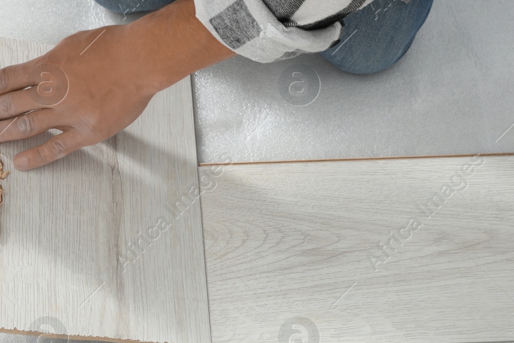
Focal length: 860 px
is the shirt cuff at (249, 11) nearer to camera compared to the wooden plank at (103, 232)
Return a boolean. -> true
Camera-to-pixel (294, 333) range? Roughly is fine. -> about 0.82 metres
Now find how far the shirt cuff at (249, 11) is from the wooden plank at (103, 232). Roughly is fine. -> about 0.26 metres
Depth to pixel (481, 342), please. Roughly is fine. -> about 0.83 metres
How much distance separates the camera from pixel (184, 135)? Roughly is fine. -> about 0.89 metres
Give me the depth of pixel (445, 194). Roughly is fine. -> about 0.89 metres
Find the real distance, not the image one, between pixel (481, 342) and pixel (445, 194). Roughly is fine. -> about 0.16 metres
